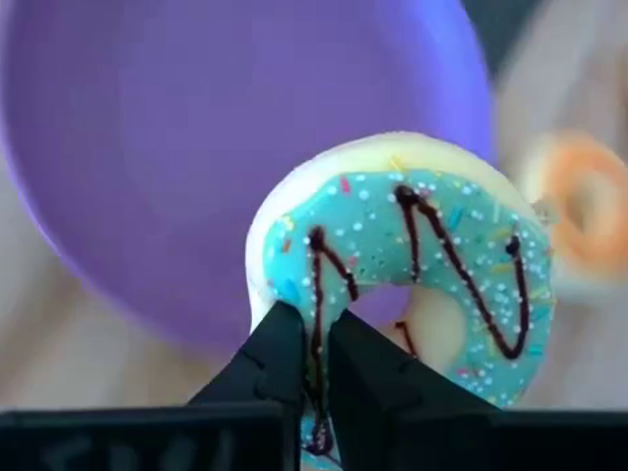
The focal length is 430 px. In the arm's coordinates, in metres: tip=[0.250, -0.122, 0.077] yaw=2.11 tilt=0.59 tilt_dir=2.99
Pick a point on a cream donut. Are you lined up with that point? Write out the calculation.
Cream donut: at (396, 212)
Where the gripper would land: (241, 308)
Offset right in the image ≈ 0.008 m
Offset up in the image ≈ 0.025 m
Image right, in the arm's axes = (cos(yaw), sin(yaw)) = (cos(2.11), sin(2.11)) = (-0.513, 0.858)
Image up, in the arm's axes = (-sin(yaw), cos(yaw)) = (-0.858, -0.513)
Move = offset right × image right + offset up × image up = 0.008 × (-0.513, 0.858) + 0.025 × (-0.858, -0.513) = (-0.026, -0.006) m
Goal = tip + move = (0.250, -0.122) + (-0.026, -0.006) = (0.224, -0.128) m
Length of the move = √((-0.026)² + (-0.006)²) = 0.027 m
Lined up (within 0.02 m)? 0.027 ≥ 0.02, so no
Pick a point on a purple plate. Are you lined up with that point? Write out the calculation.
Purple plate: at (171, 99)
Where the gripper would land: (241, 308)
Offset right in the image ≈ -0.027 m
Offset up in the image ≈ 0.085 m
Image right, in the arm's axes = (cos(yaw), sin(yaw)) = (cos(2.11), sin(2.11)) = (-0.513, 0.858)
Image up, in the arm's axes = (-sin(yaw), cos(yaw)) = (-0.858, -0.513)
Move = offset right × image right + offset up × image up = -0.027 × (-0.513, 0.858) + 0.085 × (-0.858, -0.513) = (-0.059, -0.067) m
Goal = tip + move = (0.250, -0.122) + (-0.059, -0.067) = (0.191, -0.189) m
Length of the move = √((-0.059)² + (-0.067)²) = 0.089 m
Lined up (within 0.02 m)? 0.089 ≥ 0.02, so no
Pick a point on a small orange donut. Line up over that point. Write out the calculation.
Small orange donut: at (576, 179)
Where the gripper would land: (241, 308)
Offset right in the image ≈ 0.181 m
Offset up in the image ≈ 0.065 m
Image right, in the arm's axes = (cos(yaw), sin(yaw)) = (cos(2.11), sin(2.11)) = (-0.513, 0.858)
Image up, in the arm's axes = (-sin(yaw), cos(yaw)) = (-0.858, -0.513)
Move = offset right × image right + offset up × image up = 0.181 × (-0.513, 0.858) + 0.065 × (-0.858, -0.513) = (-0.149, 0.122) m
Goal = tip + move = (0.250, -0.122) + (-0.149, 0.122) = (0.101, 0.000) m
Length of the move = √((-0.149)² + 0.122²) = 0.193 m
Lined up before the move (within 0.02 m)? 0.193 ≥ 0.02, so no
